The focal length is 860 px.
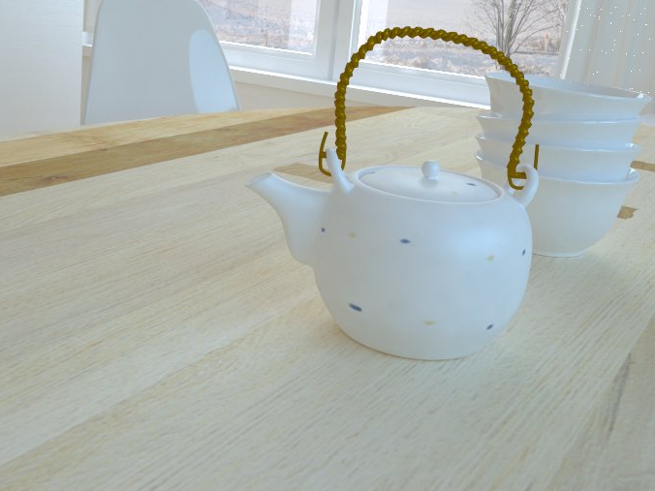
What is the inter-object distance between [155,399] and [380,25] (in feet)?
10.0

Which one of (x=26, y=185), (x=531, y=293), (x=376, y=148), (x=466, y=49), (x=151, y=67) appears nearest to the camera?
(x=531, y=293)

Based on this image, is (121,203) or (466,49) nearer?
(121,203)

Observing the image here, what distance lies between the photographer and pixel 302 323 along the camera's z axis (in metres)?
0.61

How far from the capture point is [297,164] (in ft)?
3.60

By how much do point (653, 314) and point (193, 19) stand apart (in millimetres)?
1413

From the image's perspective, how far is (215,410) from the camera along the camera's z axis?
482 millimetres

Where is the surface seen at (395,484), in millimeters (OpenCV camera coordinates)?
(33, 116, 433)

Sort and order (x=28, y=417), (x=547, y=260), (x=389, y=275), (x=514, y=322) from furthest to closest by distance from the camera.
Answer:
1. (x=547, y=260)
2. (x=514, y=322)
3. (x=389, y=275)
4. (x=28, y=417)

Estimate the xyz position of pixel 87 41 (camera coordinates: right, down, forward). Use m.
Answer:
(-1.18, -1.00, 4.08)

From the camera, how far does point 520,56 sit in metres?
3.13

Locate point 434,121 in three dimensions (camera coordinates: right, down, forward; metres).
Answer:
(0.19, -0.22, 1.54)

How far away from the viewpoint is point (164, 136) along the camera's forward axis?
46.8 inches

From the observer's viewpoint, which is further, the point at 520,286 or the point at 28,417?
the point at 520,286

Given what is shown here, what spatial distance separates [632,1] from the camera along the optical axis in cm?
271

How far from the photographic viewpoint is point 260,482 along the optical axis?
422mm

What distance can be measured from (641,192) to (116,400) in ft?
2.78

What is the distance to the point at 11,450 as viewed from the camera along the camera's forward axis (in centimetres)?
42

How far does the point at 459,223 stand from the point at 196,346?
0.18 m

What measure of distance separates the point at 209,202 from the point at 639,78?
2219 millimetres

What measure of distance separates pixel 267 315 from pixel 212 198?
311 millimetres

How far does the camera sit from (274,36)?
3611mm

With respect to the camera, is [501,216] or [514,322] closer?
[501,216]
